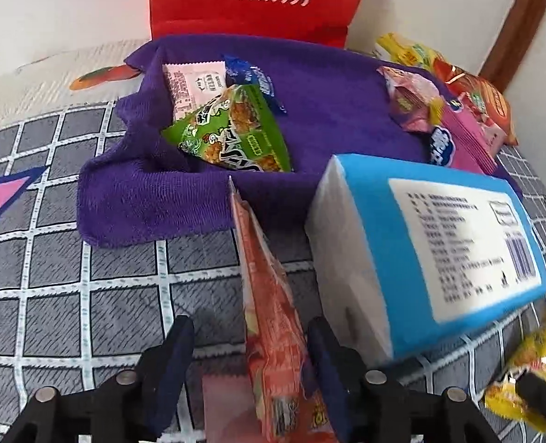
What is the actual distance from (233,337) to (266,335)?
0.035 meters

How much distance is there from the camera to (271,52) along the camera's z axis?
9.92 inches

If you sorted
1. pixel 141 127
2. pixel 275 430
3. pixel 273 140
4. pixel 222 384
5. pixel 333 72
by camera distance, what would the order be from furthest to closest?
pixel 333 72 → pixel 273 140 → pixel 141 127 → pixel 222 384 → pixel 275 430

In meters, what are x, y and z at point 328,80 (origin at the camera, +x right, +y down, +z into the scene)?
(0.060, -0.149, 0.270)

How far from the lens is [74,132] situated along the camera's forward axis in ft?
0.567

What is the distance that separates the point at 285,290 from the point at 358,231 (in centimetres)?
3.6

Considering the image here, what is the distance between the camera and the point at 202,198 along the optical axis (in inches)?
5.01

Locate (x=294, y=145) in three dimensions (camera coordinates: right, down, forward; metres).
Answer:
(0.016, -0.055, 0.200)

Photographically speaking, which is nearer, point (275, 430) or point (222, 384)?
point (275, 430)

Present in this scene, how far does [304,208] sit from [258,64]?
0.181m

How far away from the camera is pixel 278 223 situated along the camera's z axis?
0.155m

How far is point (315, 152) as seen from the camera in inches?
7.93

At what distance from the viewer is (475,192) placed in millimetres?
130

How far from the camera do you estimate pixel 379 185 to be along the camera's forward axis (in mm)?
112

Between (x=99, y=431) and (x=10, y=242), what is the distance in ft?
0.472

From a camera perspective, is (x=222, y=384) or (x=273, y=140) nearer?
(x=222, y=384)

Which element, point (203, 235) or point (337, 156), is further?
point (203, 235)

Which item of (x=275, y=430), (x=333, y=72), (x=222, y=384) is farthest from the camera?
(x=333, y=72)

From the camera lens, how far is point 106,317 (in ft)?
0.369

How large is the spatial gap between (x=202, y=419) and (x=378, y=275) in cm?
9.4

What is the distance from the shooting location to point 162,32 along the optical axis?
0.233 metres

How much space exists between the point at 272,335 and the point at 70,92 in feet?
0.957

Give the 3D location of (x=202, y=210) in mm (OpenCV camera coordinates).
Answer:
(-33, -6, 133)
